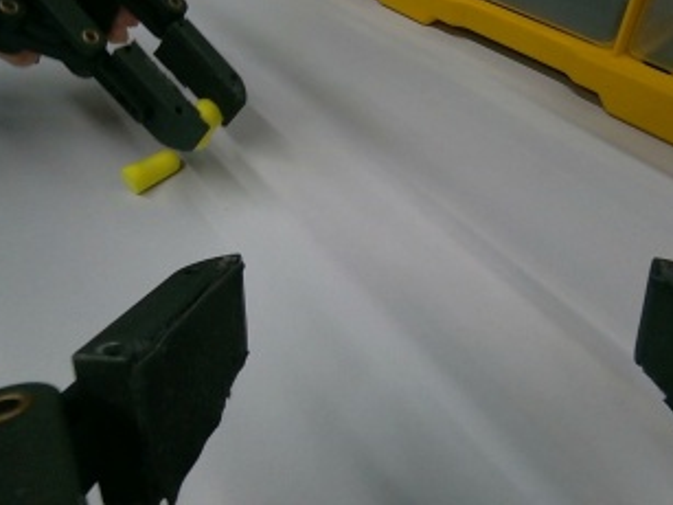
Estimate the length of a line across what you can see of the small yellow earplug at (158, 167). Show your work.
Actual span: about 2.5 cm
Endpoints: (125, 184), (178, 157)
Span in pixels = sqrt((178 - 125)^2 + (184 - 157)^2) = 59 px
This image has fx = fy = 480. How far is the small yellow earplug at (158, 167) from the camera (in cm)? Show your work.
Distance = focal length * actual span / span in pixels = 480 * 2.5 / 59 = 20.3 cm
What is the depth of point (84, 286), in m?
0.181
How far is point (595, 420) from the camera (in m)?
0.144
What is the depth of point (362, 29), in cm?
32.5
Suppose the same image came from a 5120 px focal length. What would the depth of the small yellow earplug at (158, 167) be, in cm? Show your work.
Distance = focal length * actual span / span in pixels = 5120 * 2.5 / 59 = 216.9 cm
